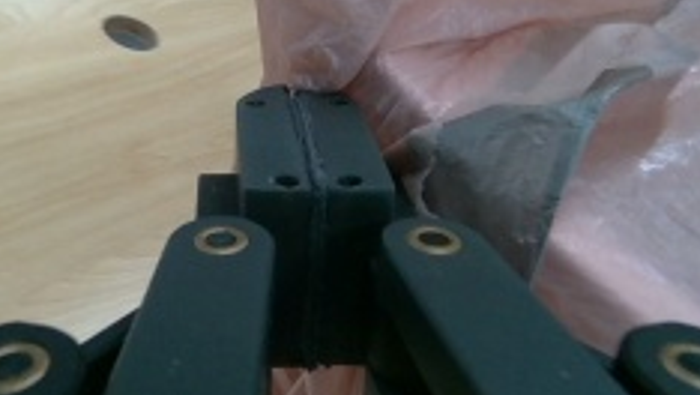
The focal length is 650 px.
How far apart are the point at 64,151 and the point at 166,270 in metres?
0.362

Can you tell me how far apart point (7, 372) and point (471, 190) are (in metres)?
0.073

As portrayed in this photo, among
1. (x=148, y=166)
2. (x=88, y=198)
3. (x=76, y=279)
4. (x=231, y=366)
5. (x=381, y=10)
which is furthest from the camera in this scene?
(x=148, y=166)

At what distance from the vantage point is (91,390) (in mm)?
61

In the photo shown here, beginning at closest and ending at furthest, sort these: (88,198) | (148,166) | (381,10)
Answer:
(381,10), (88,198), (148,166)

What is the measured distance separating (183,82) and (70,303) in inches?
9.22

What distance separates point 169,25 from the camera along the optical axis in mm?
553

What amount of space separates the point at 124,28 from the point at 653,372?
0.526 meters

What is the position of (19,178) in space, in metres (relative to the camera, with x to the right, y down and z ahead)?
(-0.195, -0.011, 0.360)

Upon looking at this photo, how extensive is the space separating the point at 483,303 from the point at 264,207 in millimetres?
32

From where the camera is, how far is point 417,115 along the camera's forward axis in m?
0.124

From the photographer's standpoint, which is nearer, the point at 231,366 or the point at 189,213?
the point at 231,366

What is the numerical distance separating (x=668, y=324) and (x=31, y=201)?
355 millimetres

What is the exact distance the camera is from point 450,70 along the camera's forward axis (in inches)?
5.39

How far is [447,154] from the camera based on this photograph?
11.0 cm

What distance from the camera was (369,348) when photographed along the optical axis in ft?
0.298

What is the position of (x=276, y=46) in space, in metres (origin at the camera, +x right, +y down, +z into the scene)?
(-0.016, -0.033, 0.141)

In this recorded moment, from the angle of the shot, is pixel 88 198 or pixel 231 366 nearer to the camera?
pixel 231 366

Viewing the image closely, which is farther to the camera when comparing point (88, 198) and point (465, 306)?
point (88, 198)

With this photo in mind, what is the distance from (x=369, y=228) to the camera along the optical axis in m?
0.091

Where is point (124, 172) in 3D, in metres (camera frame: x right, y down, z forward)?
(-0.147, -0.016, 0.407)

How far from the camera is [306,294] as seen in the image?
92 millimetres

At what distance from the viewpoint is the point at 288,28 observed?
13.7 cm
